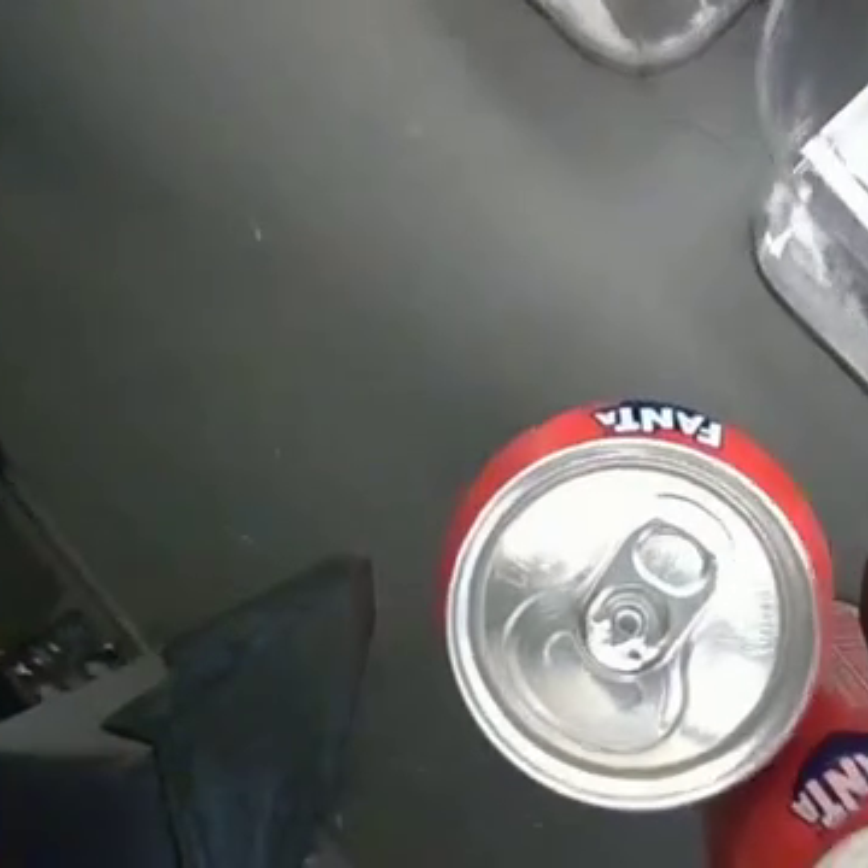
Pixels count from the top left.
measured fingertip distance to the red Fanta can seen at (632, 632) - 1.2 cm
